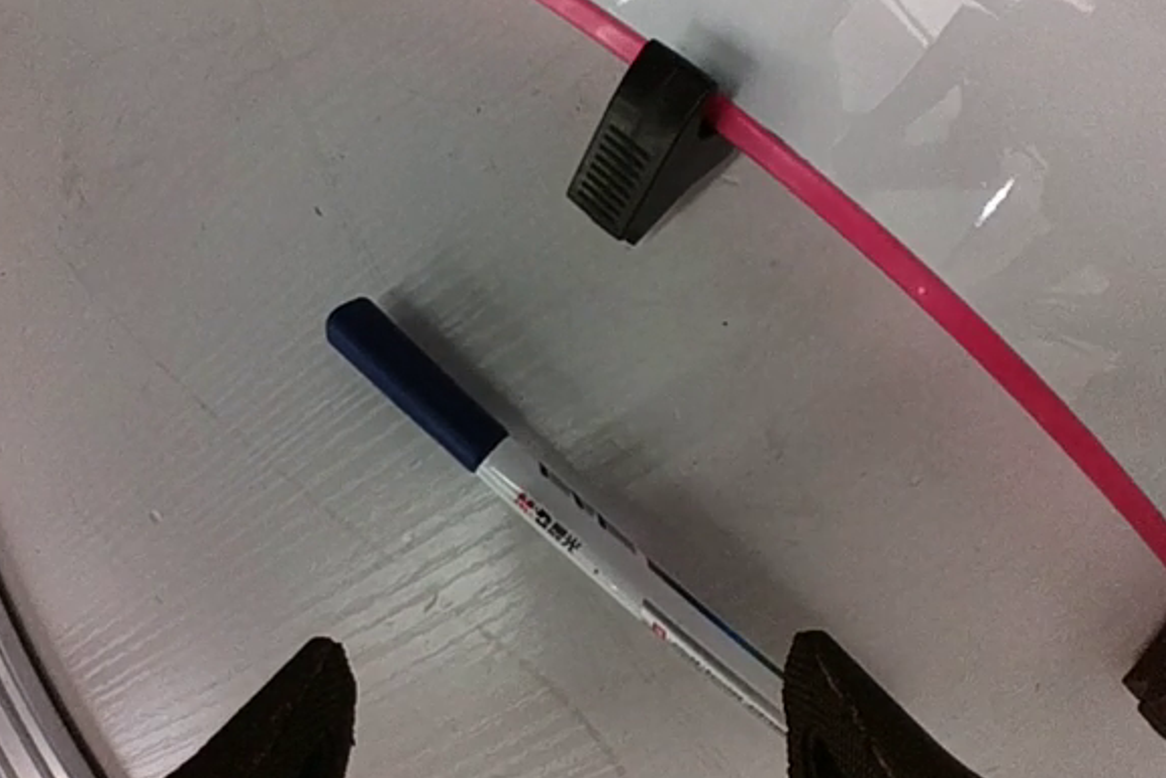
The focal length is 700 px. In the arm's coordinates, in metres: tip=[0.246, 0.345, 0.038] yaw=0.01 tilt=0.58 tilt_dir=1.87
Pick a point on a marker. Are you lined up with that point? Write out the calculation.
Marker: pixel (544, 512)
Going straight down, the gripper lands at: (614, 597)
Gap right in the picture ≈ -0.013 m
Gap up in the picture ≈ 0.018 m
Picture right, in the arm's axes = (cos(yaw), sin(yaw)) = (cos(0.01), sin(0.01)) = (1.000, 0.010)
Picture up, in the arm's axes = (-sin(yaw), cos(yaw)) = (-0.010, 1.000)
Move = gap right × picture right + gap up × picture up = -0.013 × (1.000, 0.010) + 0.018 × (-0.010, 1.000) = (-0.013, 0.018) m
New position = tip + move = (0.246, 0.345) + (-0.013, 0.018) = (0.233, 0.363) m
Distance to move = √((-0.013)² + 0.018²) = 0.022 m
Lined up (within 0.02 m)? 0.022 ≥ 0.02, so no
